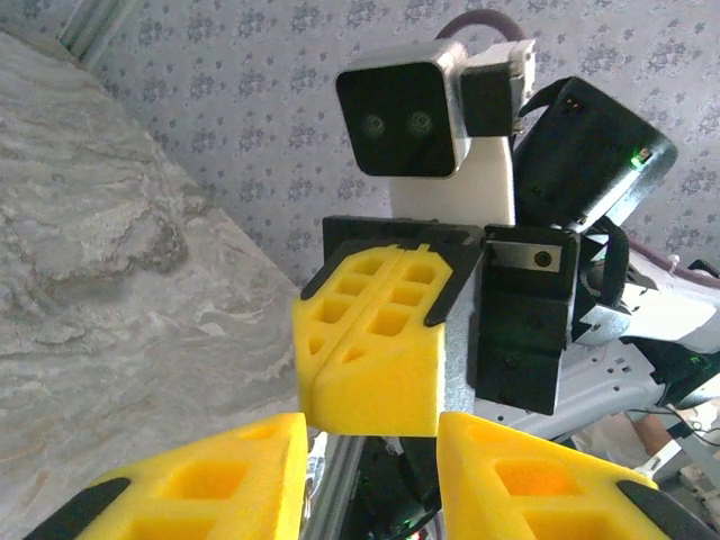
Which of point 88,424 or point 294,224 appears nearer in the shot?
point 88,424

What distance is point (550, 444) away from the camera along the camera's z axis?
7.4 centimetres

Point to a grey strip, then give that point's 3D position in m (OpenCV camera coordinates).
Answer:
(335, 484), at (-0.024, 0.233, 0.479)

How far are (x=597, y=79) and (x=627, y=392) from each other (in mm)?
437

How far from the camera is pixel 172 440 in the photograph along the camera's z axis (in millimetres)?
377

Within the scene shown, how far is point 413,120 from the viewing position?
0.145m

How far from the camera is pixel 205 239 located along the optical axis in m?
0.623

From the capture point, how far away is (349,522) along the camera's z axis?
461 mm

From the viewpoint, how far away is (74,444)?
317 mm

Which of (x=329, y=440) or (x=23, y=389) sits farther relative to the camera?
(x=329, y=440)

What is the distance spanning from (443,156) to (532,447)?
103mm

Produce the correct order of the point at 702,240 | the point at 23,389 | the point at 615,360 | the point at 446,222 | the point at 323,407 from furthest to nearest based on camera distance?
the point at 702,240, the point at 615,360, the point at 23,389, the point at 446,222, the point at 323,407

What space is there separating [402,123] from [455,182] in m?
0.034

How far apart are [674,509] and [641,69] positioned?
27.87 inches

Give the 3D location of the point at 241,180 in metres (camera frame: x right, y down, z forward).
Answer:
(-0.194, -0.149, 0.734)

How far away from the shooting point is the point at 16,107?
50.8 cm

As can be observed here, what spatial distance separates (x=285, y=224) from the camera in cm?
74.0

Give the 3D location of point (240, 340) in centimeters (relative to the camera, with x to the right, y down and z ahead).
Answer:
(-14.2, 8.5, 53.5)
